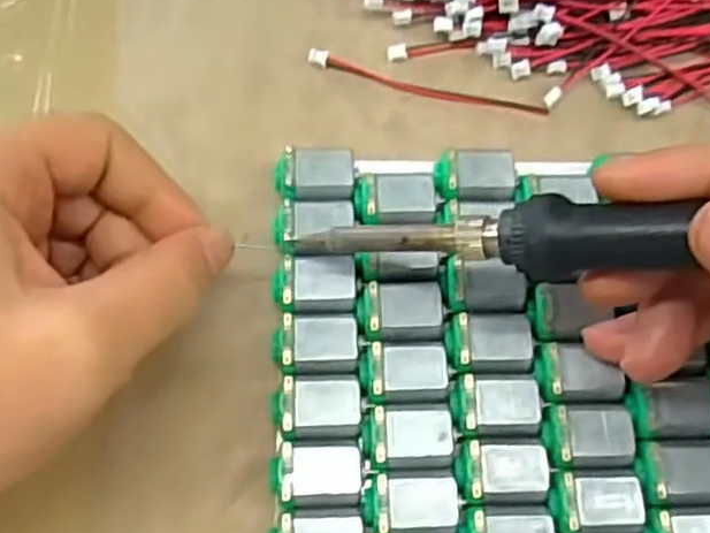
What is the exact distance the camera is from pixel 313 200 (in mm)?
265

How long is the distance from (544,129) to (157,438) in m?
0.17

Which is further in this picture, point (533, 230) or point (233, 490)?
point (233, 490)

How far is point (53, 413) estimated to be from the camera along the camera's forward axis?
17.8cm

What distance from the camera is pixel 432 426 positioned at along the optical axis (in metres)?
0.24

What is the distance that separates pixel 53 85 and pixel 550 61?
0.18 m

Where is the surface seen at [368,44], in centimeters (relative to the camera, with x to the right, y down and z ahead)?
(0.5, -8.4, 30.2)

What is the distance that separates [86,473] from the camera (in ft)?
0.82

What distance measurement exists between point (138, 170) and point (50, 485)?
0.10 metres

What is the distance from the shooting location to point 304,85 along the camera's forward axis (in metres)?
0.30

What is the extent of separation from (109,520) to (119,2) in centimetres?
19.0

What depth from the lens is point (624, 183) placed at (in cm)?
19.6

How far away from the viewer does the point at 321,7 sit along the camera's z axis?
0.31 metres

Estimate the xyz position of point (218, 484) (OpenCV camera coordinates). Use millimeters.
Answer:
(-42, 66, 249)

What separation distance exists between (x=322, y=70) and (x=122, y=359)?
0.493 feet

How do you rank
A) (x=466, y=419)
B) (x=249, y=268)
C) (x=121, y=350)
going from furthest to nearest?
(x=249, y=268), (x=466, y=419), (x=121, y=350)

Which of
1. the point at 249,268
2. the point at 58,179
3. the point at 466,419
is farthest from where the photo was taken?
the point at 249,268

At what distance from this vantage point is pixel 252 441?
0.828 ft

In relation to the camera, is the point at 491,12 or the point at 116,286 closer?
the point at 116,286

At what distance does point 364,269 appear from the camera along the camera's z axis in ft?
0.84

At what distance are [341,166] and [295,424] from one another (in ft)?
0.28

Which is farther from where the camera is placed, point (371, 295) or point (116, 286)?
point (371, 295)

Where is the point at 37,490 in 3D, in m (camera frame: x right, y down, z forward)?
(-0.097, 0.068, 0.249)
